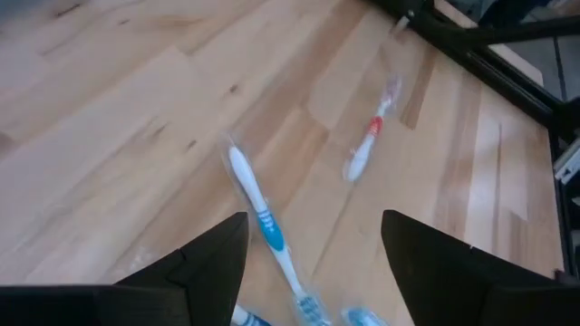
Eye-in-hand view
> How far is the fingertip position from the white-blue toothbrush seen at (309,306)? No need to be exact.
123 mm
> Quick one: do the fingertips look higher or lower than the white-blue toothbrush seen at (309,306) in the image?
higher
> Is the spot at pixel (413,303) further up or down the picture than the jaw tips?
down
